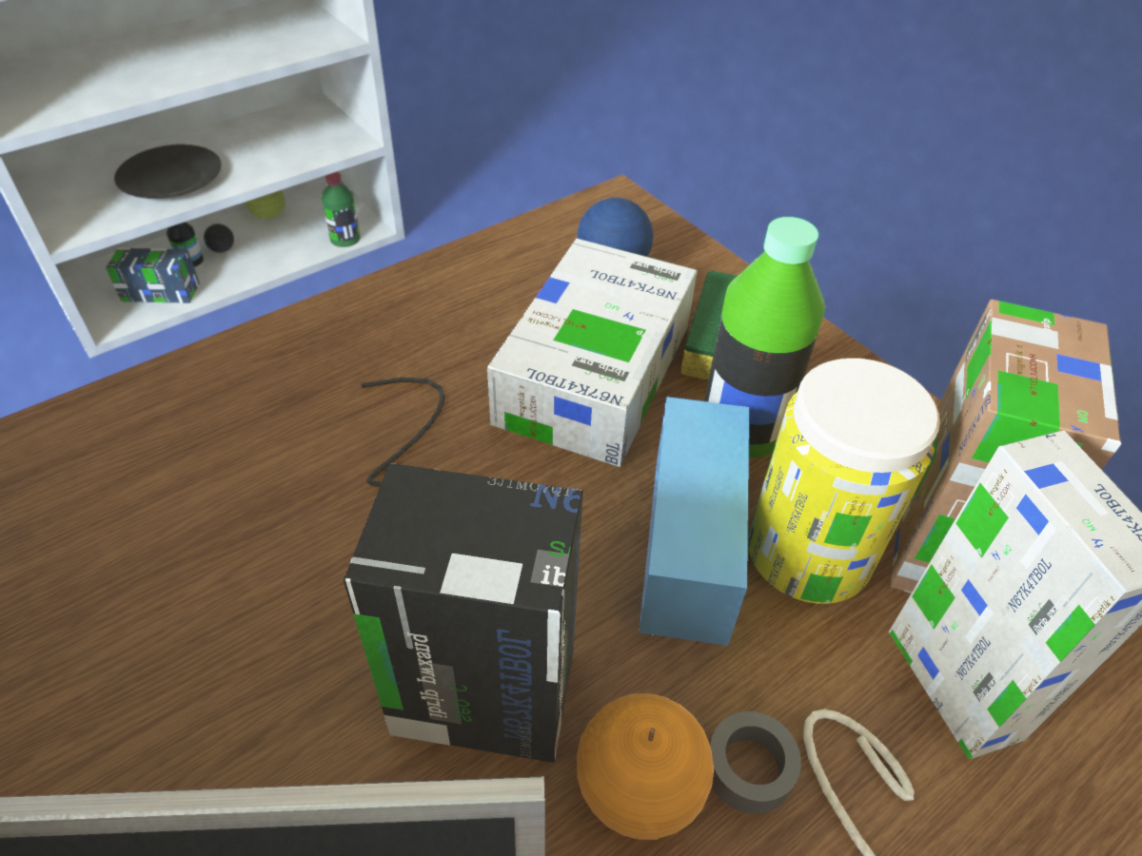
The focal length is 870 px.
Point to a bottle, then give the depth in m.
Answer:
[768, 332], 0.546 m

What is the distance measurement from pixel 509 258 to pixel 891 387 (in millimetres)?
408

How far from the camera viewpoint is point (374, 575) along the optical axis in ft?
1.22

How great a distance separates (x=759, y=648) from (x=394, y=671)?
228 millimetres

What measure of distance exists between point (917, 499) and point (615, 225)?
331mm

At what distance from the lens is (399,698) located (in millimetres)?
449

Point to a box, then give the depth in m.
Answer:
[591, 351], 0.618 m

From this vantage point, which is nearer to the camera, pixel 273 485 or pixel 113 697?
pixel 113 697

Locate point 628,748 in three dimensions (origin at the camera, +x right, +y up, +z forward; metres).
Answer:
(0.028, -0.156, 0.422)

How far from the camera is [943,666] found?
492mm

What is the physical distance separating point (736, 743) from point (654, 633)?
0.261 feet

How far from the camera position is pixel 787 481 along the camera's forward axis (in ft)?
1.62

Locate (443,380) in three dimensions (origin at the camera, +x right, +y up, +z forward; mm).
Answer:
(-99, 37, 679)

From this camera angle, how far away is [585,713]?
500 mm

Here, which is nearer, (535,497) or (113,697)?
(535,497)

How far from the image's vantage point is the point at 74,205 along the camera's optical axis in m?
1.50

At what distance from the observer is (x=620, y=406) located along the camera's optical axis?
1.909 feet

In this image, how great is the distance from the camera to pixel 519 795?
0.837 ft

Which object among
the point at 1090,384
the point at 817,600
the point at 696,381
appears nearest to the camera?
the point at 1090,384
